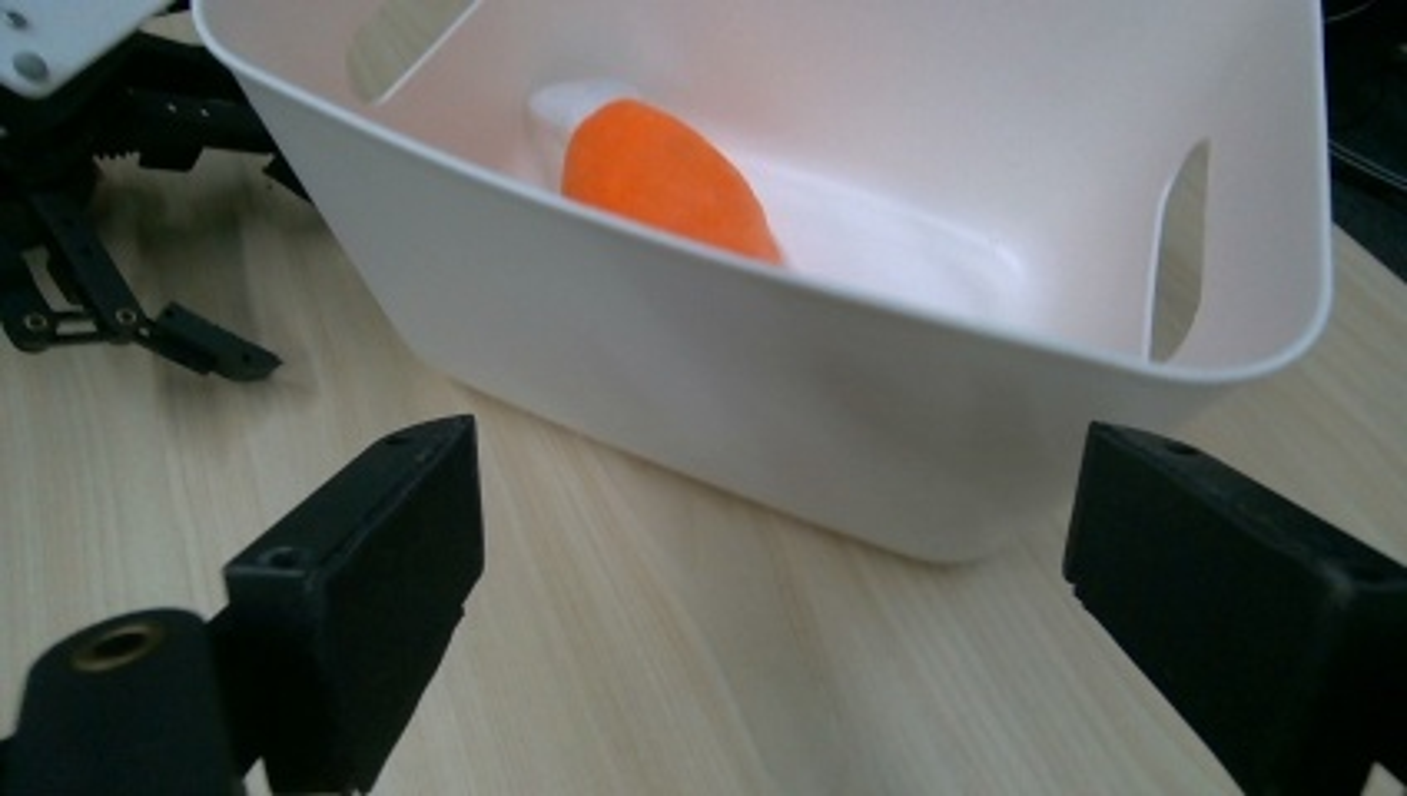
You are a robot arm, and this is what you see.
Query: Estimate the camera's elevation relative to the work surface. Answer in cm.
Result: around 25.6 centimetres
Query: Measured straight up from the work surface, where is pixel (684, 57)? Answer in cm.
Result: around 4.4 centimetres
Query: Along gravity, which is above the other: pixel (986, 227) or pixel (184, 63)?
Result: pixel (184, 63)
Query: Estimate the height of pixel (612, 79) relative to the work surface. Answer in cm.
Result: around 3.2 centimetres
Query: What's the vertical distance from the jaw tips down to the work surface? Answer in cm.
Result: around 15.6 centimetres
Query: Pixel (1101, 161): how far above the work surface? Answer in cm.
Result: around 7.1 centimetres
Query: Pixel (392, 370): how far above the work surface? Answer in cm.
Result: around 0.0 centimetres
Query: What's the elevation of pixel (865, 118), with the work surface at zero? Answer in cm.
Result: around 4.2 centimetres
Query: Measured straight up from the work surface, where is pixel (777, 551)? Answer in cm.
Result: around 0.0 centimetres
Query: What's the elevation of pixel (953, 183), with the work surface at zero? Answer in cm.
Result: around 2.8 centimetres
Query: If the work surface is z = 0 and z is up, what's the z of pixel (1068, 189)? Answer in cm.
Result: around 5.2 centimetres
